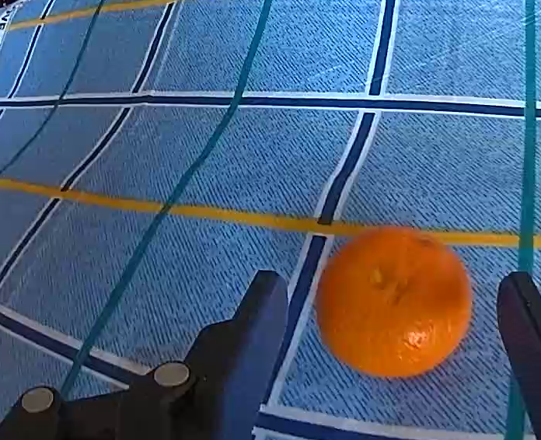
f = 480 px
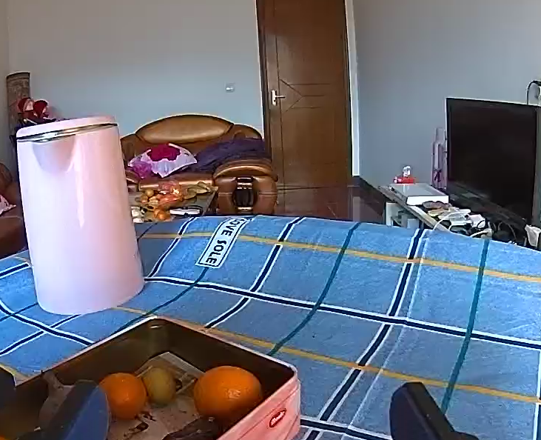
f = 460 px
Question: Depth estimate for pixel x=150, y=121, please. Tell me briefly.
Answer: Along the camera's viewing axis, pixel x=150, y=121 is 167.9 inches out.

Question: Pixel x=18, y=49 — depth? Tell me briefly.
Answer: Looking through the camera, pixel x=18, y=49 is about 155.4 inches away.

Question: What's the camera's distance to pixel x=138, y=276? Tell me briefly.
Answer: Along the camera's viewing axis, pixel x=138, y=276 is 20.9 inches out.

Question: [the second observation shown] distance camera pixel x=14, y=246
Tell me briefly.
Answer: The camera sees pixel x=14, y=246 at a depth of 89.8 inches.

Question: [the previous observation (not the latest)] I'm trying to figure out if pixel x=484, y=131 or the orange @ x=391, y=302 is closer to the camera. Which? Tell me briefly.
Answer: Out of pixel x=484, y=131 and the orange @ x=391, y=302, closest to the camera is the orange @ x=391, y=302.

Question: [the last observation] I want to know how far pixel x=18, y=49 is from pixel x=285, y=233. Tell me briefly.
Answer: The distance from pixel x=18, y=49 to pixel x=285, y=233 is 182.8 inches.

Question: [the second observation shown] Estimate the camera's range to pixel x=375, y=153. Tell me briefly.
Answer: Pixel x=375, y=153 appears at a camera distance of 160.3 inches.

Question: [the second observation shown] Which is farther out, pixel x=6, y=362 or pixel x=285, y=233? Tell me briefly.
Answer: Between pixel x=6, y=362 and pixel x=285, y=233, the greater distance from the camera belongs to pixel x=285, y=233.

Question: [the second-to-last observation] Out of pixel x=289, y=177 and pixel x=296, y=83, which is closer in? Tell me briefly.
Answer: The nearer to the camera, of pixel x=289, y=177 and pixel x=296, y=83, is pixel x=289, y=177.

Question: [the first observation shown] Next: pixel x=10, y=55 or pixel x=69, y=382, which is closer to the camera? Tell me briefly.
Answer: Measured from the camera, the closer of pixel x=10, y=55 and pixel x=69, y=382 is pixel x=69, y=382.

